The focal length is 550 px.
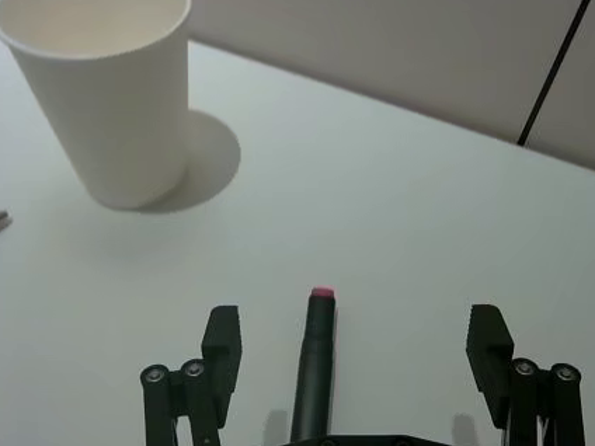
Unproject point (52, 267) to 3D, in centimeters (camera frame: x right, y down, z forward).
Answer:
(-12.9, 2.3, 29.7)

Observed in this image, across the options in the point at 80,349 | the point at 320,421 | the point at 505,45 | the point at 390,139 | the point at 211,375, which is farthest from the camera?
the point at 390,139

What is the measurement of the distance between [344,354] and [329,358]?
2.1cm

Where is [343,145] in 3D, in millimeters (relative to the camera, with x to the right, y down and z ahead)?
(31, -52, 366)

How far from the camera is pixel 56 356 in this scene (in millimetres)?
266

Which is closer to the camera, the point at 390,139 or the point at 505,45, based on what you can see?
the point at 505,45

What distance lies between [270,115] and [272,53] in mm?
64

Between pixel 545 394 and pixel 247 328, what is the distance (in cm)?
16.6

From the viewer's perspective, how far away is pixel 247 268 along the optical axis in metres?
0.30

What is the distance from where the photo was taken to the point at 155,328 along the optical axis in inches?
10.92

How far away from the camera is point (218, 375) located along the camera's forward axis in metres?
0.15

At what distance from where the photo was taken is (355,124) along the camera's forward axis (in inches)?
14.96

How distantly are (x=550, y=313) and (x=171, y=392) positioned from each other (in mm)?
225

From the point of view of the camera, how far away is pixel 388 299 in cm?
29.4

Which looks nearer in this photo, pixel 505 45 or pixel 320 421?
pixel 320 421

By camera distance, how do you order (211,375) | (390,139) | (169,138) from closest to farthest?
(211,375), (169,138), (390,139)

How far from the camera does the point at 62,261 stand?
0.981 ft

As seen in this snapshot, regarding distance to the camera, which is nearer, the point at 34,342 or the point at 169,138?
the point at 34,342

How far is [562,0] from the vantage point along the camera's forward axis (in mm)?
298

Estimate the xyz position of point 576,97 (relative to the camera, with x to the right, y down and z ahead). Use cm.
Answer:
(17.5, -7.9, 33.6)

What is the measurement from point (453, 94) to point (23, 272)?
28.7cm

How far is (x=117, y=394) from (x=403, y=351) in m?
0.14

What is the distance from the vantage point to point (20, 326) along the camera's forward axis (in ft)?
0.90
